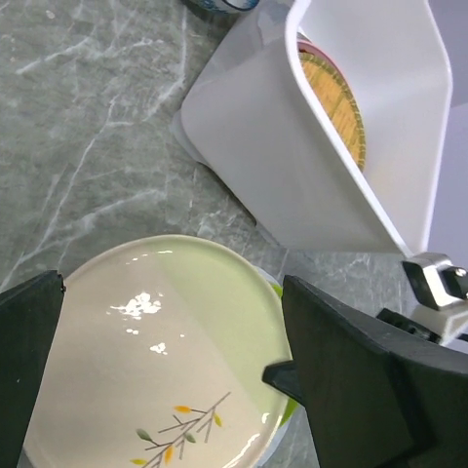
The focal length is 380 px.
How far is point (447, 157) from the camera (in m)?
0.810
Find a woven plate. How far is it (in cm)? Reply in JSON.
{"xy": [330, 87], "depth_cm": 47.8}
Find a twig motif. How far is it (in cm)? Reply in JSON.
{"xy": [209, 416], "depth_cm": 30.6}
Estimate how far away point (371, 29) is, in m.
0.515
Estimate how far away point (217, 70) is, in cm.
37.0
